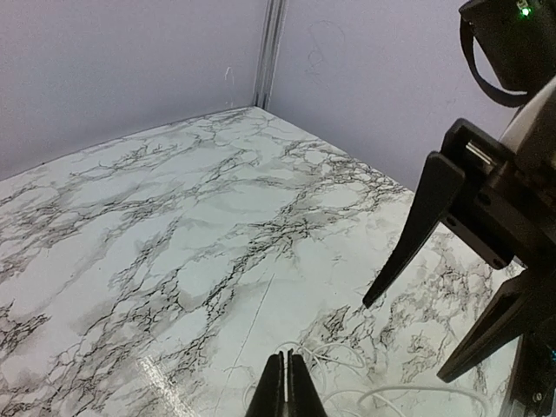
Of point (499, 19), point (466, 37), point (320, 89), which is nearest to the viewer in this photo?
point (499, 19)

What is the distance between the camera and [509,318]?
97mm

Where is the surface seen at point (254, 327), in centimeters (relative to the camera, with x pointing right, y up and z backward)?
(-2.6, -10.4, -25.7)

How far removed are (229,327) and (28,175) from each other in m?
0.43

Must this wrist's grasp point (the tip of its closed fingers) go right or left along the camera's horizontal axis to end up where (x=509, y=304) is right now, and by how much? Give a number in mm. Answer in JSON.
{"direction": "right", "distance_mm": 120}

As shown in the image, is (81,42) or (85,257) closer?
(85,257)

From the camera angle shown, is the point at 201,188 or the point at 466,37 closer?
the point at 466,37

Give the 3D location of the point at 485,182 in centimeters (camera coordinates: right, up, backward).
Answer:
(9.2, 1.4, -11.2)

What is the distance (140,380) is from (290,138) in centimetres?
50.1

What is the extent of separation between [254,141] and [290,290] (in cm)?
33.8

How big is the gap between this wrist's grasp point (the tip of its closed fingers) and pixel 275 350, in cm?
16.4

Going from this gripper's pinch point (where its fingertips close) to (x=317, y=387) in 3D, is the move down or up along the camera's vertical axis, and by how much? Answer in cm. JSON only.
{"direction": "down", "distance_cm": 9.4}

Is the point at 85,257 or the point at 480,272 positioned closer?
the point at 85,257

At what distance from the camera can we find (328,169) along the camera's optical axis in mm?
506

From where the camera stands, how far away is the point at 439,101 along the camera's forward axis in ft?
1.49

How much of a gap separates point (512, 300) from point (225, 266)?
0.26m

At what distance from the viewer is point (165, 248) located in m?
0.31

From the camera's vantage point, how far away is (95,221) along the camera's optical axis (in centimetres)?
32.0

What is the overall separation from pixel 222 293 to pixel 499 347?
0.24 meters

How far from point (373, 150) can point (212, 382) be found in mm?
528

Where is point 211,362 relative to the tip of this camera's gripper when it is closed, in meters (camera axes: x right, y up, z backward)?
(-0.062, -0.073, -0.130)

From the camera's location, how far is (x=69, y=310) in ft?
0.74

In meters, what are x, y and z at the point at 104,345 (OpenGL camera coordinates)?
(-0.159, -0.116, -0.210)

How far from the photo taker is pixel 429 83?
0.45 metres

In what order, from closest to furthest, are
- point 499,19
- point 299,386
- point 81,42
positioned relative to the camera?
point 299,386 → point 499,19 → point 81,42

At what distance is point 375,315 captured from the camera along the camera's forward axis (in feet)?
0.94

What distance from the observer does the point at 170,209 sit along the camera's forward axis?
1.183ft
